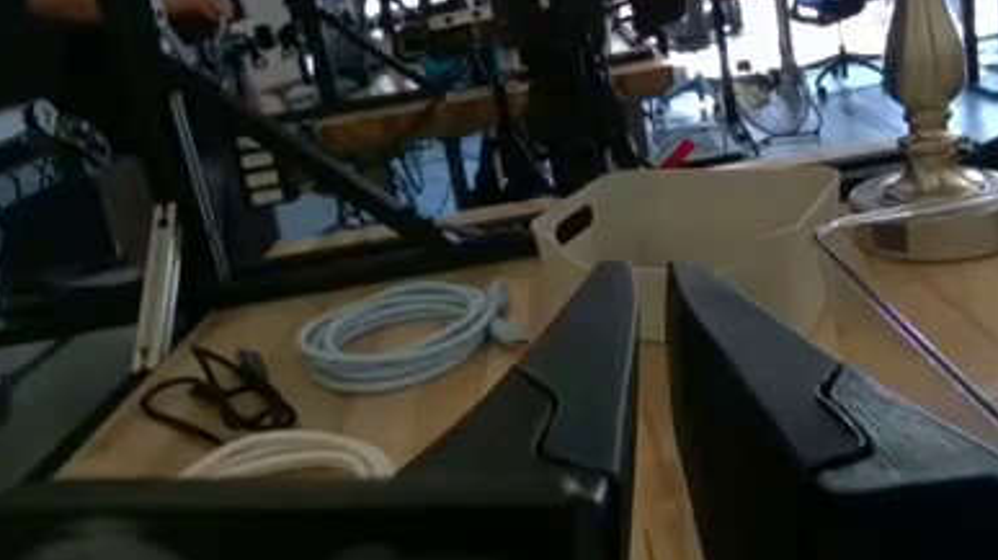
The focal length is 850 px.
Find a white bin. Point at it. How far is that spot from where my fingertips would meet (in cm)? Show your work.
Where the fingertips would meet: at (672, 307), depth ~ 10.9 cm
White bin: at (731, 220), depth ~ 64.1 cm
Forward = object depth - fingertip depth = 64.1 - 10.9 = 53.2 cm
Right of the fingertips ~ 9.6 cm
Down from the fingertips ~ 2.5 cm
Distance = sqrt(forward**2 + right**2 + down**2) = sqrt(53.2**2 + 9.6**2 + 2.5**2) = 54.1 cm
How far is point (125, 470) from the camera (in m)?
0.516
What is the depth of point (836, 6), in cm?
436.1
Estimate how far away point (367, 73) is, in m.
2.147
